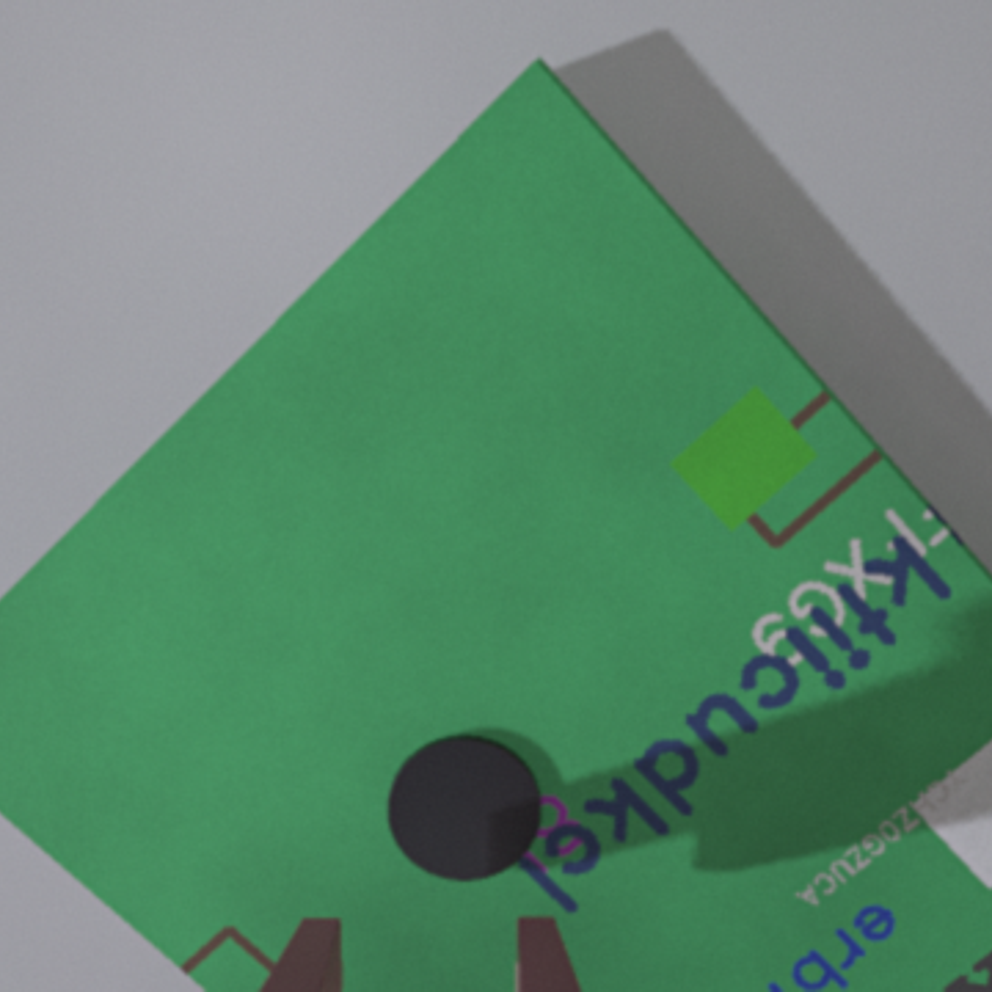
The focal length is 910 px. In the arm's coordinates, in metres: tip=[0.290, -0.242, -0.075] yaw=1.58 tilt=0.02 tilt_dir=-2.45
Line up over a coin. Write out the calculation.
Coin: pixel (464, 808)
Where the gripper would land: (437, 885)
Gap right in the image ≈ 0.004 m
Gap up in the image ≈ 0.014 m
Image right, in the arm's axes = (cos(yaw), sin(yaw)) = (cos(1.58), sin(1.58)) = (-0.009, 1.000)
Image up, in the arm's axes = (-sin(yaw), cos(yaw)) = (-1.000, -0.009)
Move = gap right × image right + gap up × image up = 0.004 × (-0.009, 1.000) + 0.014 × (-1.000, -0.009) = (-0.014, 0.004) m
Target = tip + move = (0.290, -0.242) + (-0.014, 0.004) = (0.276, -0.238) m
Length of the move = √((-0.014)² + 0.004²) = 0.015 m
Already lined up (within 0.02 m)? 0.015 < 0.02, so yes
